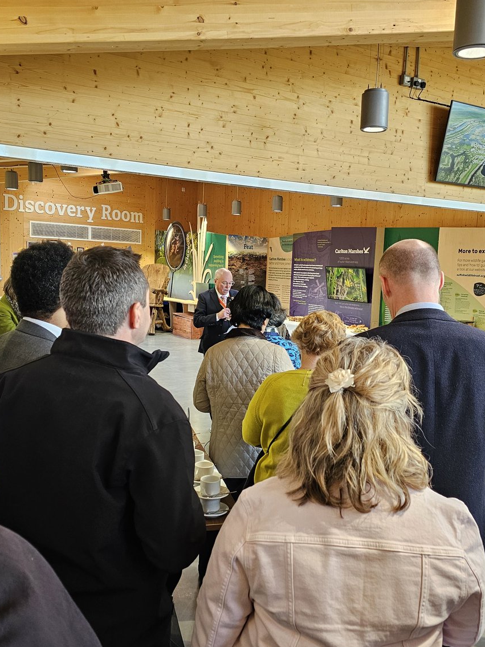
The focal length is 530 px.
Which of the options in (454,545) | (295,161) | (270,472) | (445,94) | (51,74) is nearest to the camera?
(454,545)

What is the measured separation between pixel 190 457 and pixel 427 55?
5.77m

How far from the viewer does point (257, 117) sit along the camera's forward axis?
4673 millimetres

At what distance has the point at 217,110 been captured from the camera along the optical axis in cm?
447

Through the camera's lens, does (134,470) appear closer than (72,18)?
Yes

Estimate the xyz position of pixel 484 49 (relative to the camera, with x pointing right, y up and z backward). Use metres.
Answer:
(1.18, 1.34, -2.59)

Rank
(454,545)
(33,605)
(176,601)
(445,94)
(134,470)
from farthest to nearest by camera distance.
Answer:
(445,94) → (176,601) → (134,470) → (454,545) → (33,605)

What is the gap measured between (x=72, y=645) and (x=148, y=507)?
617mm

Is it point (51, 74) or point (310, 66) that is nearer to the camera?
point (51, 74)

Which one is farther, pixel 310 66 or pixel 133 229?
pixel 133 229

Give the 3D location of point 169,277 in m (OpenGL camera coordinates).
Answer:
(-2.16, 1.35, -15.61)

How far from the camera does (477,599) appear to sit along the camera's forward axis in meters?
1.15

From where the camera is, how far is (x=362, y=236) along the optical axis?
1043 centimetres

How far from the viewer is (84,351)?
1386 mm

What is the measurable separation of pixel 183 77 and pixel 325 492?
13.3 feet

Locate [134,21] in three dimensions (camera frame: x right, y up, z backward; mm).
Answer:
(-670, 1864, -3280)

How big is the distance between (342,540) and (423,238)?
920 centimetres

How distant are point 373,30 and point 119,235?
43.2 ft

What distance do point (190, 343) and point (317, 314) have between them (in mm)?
10377

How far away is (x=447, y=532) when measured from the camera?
3.50 ft

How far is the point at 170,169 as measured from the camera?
426 centimetres

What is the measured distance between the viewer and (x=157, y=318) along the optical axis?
15248 millimetres

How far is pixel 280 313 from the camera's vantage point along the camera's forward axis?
129 inches
